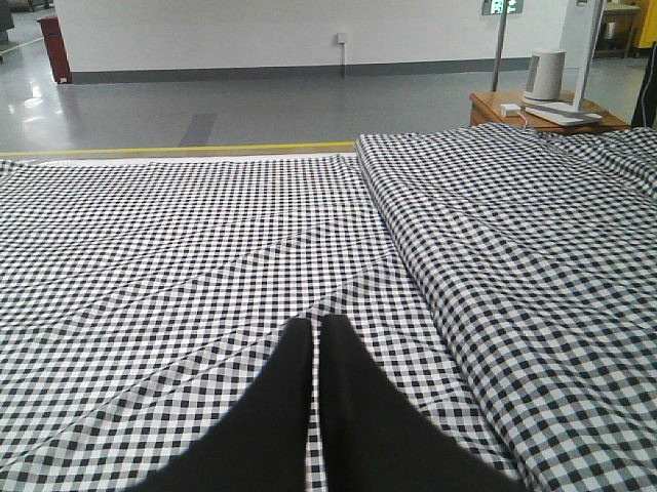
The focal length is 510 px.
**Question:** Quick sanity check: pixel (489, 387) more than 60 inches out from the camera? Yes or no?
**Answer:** no

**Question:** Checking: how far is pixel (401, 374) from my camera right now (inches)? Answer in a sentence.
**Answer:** Looking through the camera, pixel (401, 374) is about 28.3 inches away.

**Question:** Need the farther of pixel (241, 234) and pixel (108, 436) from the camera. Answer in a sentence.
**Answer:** Comparing how far pixel (241, 234) and pixel (108, 436) are from the camera, the farther is pixel (241, 234).

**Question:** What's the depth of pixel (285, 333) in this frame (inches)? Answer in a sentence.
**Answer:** From the look of it, pixel (285, 333) is 4.3 inches from the camera.

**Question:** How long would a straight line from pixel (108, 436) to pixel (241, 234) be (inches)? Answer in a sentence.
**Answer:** Taking depth into account, pixel (108, 436) and pixel (241, 234) are 20.7 inches apart.

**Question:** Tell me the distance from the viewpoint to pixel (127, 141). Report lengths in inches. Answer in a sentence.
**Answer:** Pixel (127, 141) appears at a camera distance of 131.6 inches.

